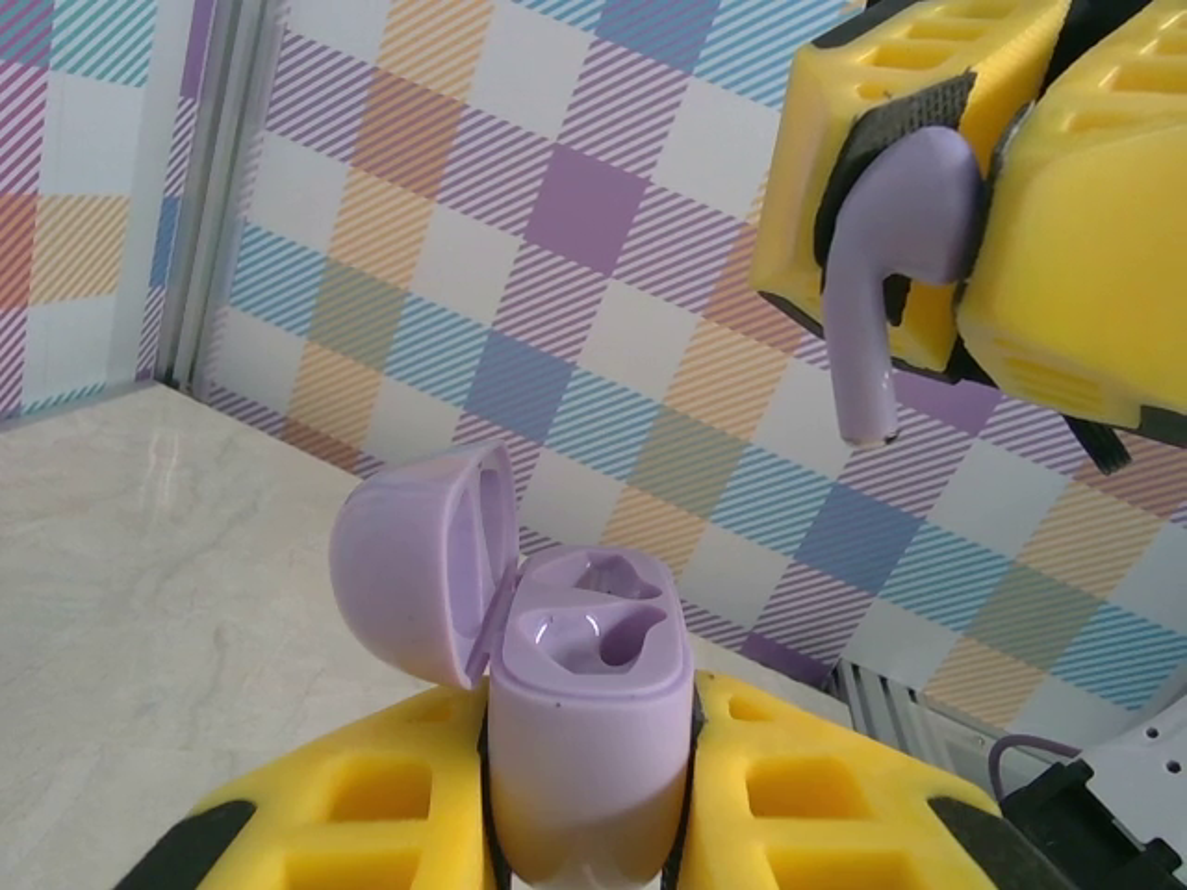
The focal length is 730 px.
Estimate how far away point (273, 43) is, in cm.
64.5
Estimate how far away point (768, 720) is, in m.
0.07
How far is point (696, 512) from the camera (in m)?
0.71
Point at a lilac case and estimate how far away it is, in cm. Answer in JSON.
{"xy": [579, 698], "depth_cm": 6.1}
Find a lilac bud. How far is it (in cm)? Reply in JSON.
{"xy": [887, 243], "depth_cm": 7.2}
